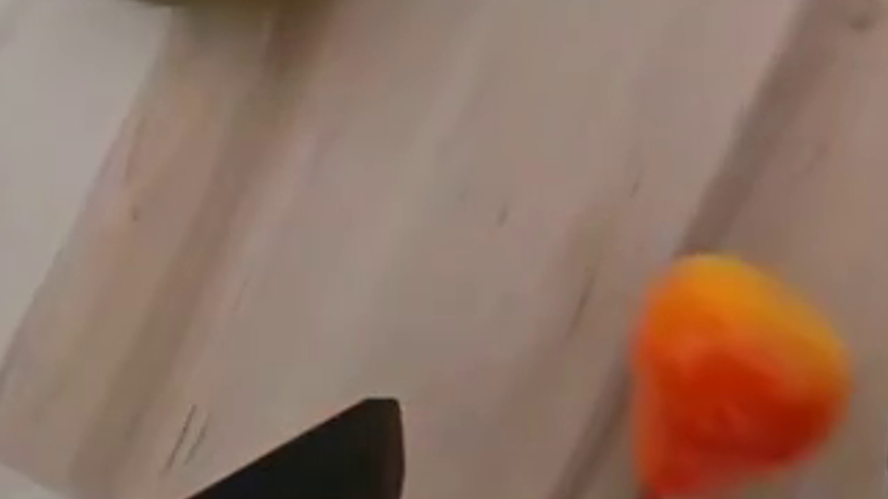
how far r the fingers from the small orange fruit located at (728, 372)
0.5 in
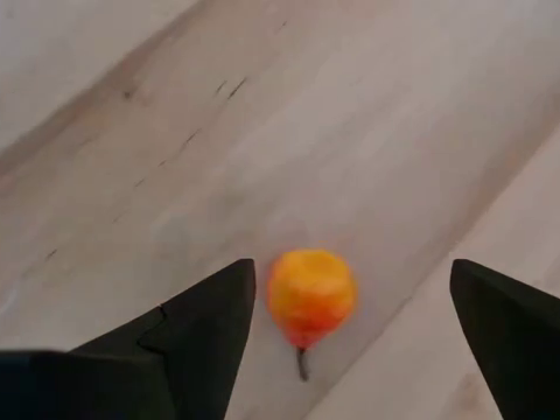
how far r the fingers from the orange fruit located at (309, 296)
0.7 in
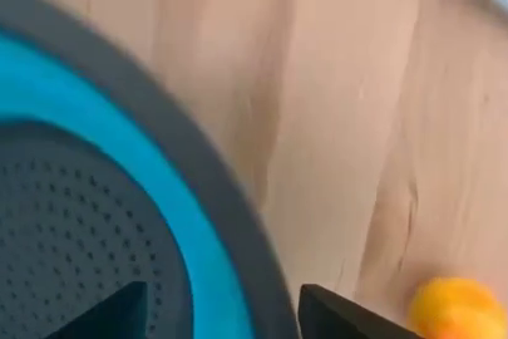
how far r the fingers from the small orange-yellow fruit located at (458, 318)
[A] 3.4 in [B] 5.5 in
[A] 3.4 in
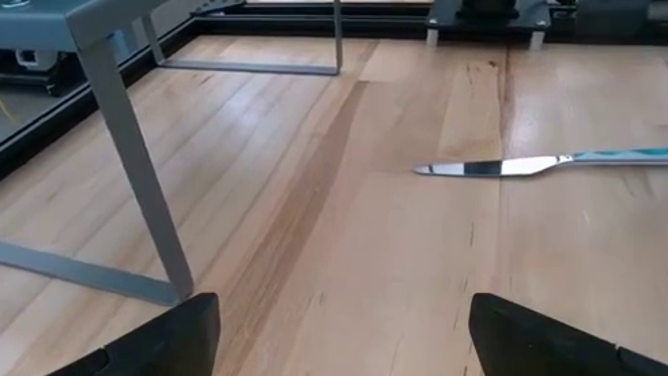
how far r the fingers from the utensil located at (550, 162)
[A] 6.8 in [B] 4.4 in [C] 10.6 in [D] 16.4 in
[C] 10.6 in
